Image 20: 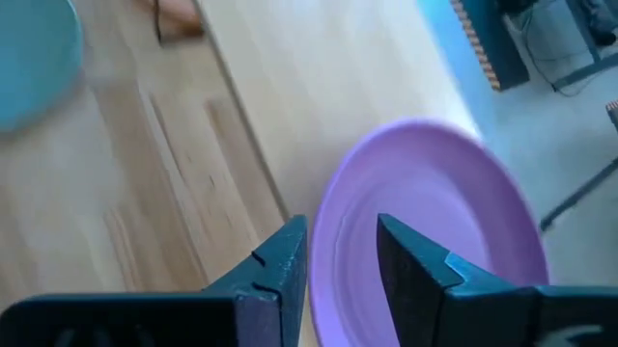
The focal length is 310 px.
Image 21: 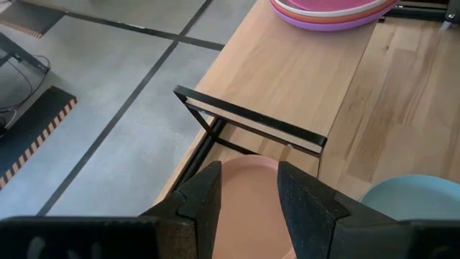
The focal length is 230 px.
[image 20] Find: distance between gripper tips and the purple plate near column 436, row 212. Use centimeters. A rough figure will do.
15
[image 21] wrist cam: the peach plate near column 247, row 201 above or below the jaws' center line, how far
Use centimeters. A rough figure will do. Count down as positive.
19
